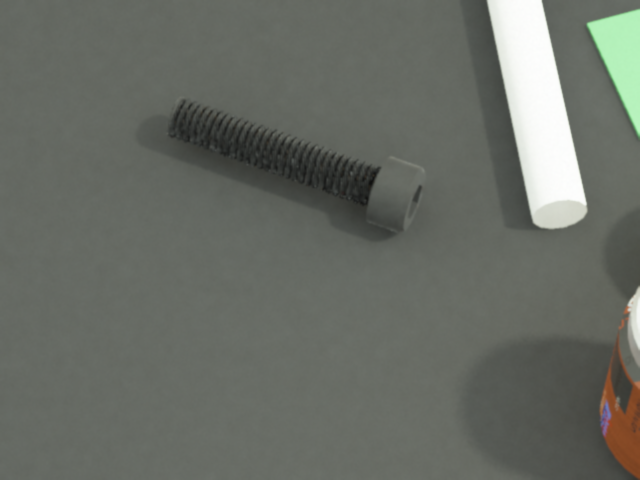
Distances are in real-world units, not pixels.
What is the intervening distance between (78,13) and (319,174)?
0.16 m

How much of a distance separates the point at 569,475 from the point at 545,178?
135 mm

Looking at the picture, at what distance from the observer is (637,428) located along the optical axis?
2.942ft

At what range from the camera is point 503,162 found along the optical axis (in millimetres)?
1015

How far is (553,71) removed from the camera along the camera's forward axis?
3.331 ft

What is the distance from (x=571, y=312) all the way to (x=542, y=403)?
1.85 inches

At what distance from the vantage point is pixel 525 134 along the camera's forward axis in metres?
1.00

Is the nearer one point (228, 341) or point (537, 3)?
point (228, 341)

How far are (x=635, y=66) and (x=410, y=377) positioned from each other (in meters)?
0.20

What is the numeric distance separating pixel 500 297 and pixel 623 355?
109 mm

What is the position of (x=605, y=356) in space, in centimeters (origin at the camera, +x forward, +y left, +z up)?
(96.4, -12.5, -5.1)

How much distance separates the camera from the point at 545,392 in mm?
956

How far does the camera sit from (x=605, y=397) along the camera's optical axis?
925 mm

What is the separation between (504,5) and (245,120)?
0.13 meters

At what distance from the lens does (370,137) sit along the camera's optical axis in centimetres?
102.2

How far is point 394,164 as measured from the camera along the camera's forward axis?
979mm

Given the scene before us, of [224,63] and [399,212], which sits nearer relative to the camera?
[399,212]

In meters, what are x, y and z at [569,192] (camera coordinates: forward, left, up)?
(0.978, -0.110, 0.021)

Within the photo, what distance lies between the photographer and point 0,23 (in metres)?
1.05

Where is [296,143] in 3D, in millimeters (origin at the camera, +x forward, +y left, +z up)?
(994, 11, 43)
